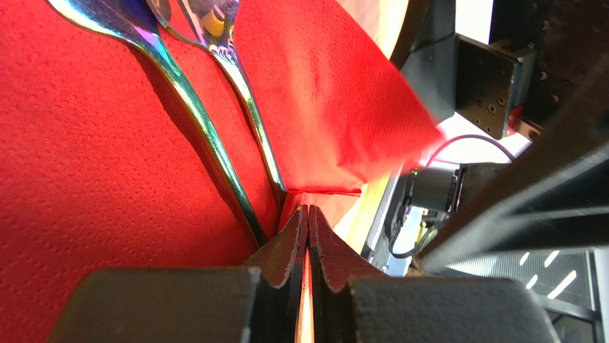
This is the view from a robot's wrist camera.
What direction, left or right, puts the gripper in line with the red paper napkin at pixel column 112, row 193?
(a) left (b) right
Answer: a
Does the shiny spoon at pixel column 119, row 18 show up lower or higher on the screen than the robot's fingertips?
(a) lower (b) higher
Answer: b
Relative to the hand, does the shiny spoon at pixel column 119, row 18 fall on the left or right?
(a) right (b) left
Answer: b
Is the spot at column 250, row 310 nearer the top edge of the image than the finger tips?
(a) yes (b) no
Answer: b
